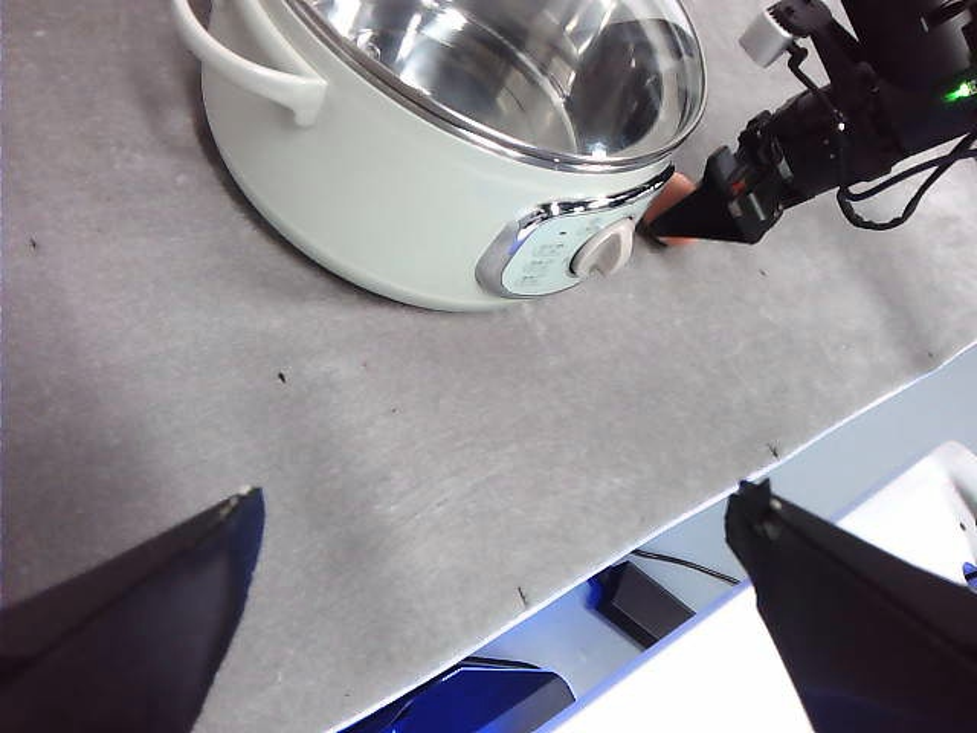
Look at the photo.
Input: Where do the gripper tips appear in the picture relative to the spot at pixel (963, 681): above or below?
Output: Above.
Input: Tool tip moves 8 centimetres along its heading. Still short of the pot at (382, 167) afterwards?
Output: Yes.
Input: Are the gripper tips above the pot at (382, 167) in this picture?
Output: No.
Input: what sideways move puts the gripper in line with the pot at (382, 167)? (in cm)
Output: left: 5
